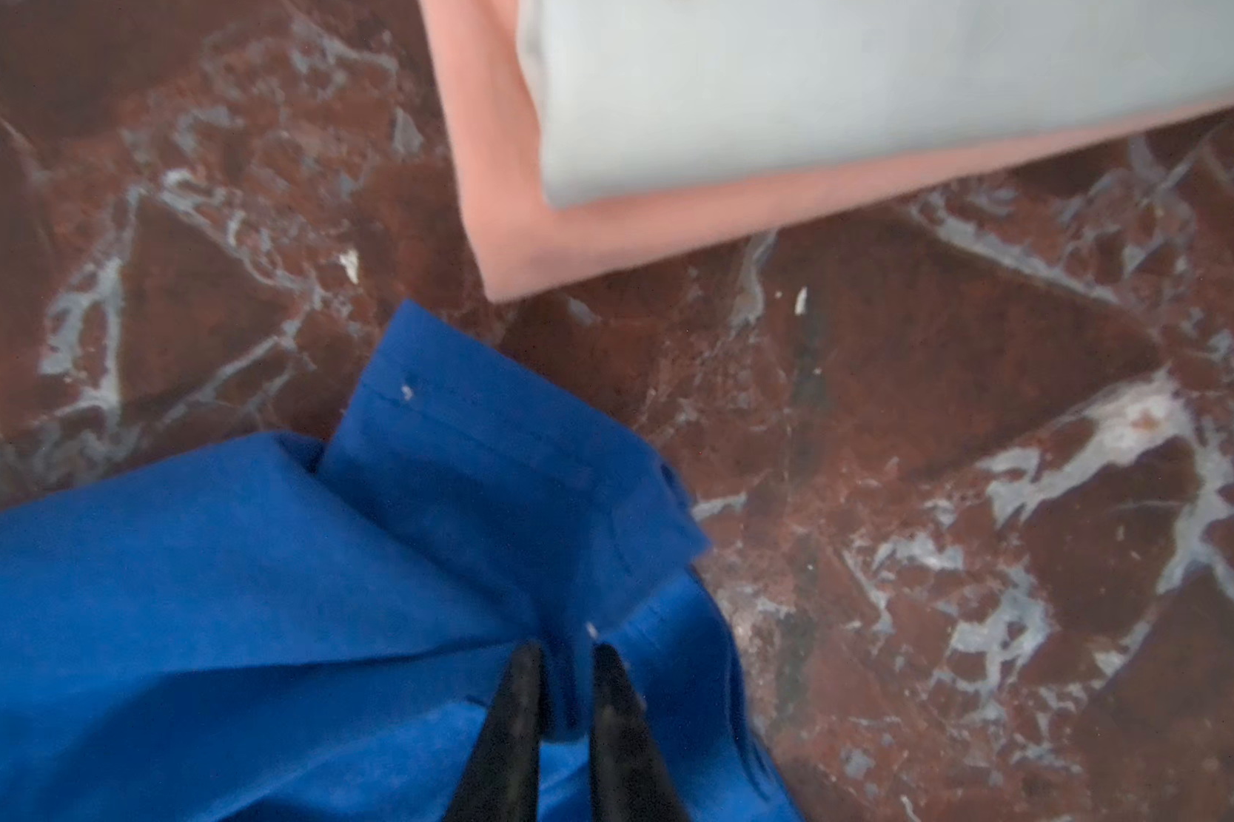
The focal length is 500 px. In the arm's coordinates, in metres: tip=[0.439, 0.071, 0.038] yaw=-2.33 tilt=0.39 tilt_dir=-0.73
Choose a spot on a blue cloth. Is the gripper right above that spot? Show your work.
Blue cloth: at (283, 644)
Spot straight below the gripper: (554, 632)
Error right in the image ~ -0.055 m
Error up in the image ~ -0.001 m
Image right, in the arm's axes = (cos(yaw), sin(yaw)) = (cos(-2.33), sin(-2.33)) = (-0.688, -0.725)
Image up, in the arm's axes = (-sin(yaw), cos(yaw)) = (0.725, -0.688)
Move = error right * image right + error up * image up = -0.055 * (-0.688, -0.725) + (-0.001) * (0.725, -0.688) = (0.037, 0.041) m
Target = tip + move = (0.439, 0.071) + (0.037, 0.041) = (0.476, 0.112) m
Distance to move = sqrt(0.037**2 + 0.041**2) = 0.055 m
Lined up (within 0.02 m)? 0.055 >= 0.02, so no
